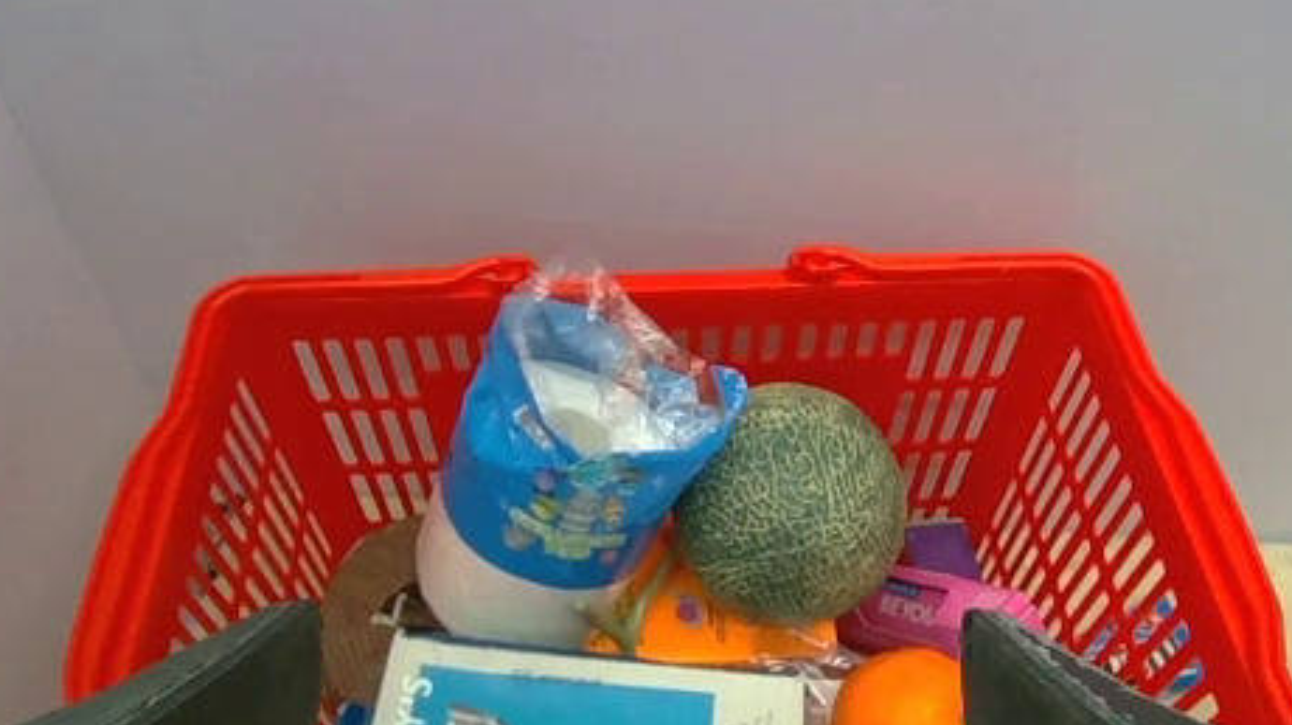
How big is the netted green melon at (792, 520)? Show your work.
Real size ≈ 11.2 cm
Edges: (735, 608), (864, 414)
Size in the image = √((864 − 735)² + (608 − 414)²) = 233 px
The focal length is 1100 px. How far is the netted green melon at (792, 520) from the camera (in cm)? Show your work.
Distance from the camera = focal length × real size ÷ size in the image = 1100 × 11.2 ÷ 233 = 52.9 cm
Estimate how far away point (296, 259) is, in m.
0.582
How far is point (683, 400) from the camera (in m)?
0.500
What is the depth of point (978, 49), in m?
0.475
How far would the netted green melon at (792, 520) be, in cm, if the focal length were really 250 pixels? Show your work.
Distance from the camera = focal length × real size ÷ size in the image = 250 × 11.2 ÷ 233 = 12.0 cm
